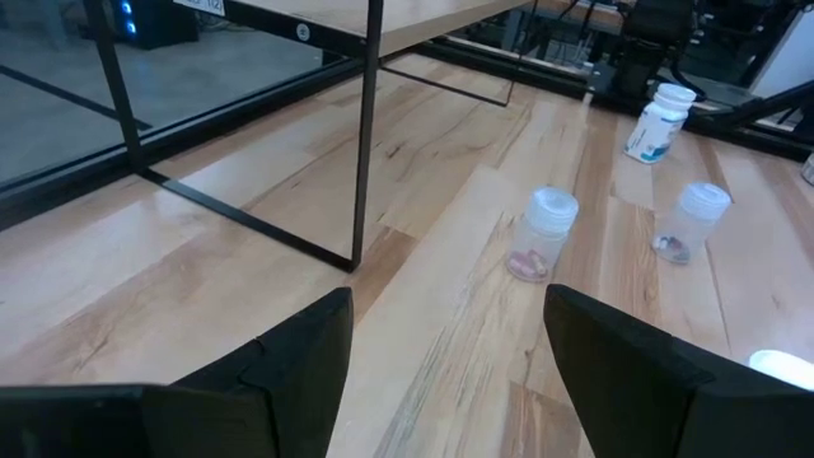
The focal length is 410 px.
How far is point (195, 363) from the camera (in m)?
0.209
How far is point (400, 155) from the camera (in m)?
0.418
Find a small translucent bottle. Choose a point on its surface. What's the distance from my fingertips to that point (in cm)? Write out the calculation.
Where the fingertips would meet: at (449, 305), depth: about 11.0 cm
Small translucent bottle: at (552, 209), depth: about 26.7 cm
Forward = object depth - fingertip depth = 26.7 - 11.0 = 15.7 cm
Right of the fingertips: about 8.2 cm
Down from the fingertips: about -3.5 cm
Straight-line distance = sqrt(forward^2 + right^2 + down^2) = sqrt(15.7^2 + 8.2^2 + (-3.5)^2) = 18.1 cm
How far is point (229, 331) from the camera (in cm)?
22.6
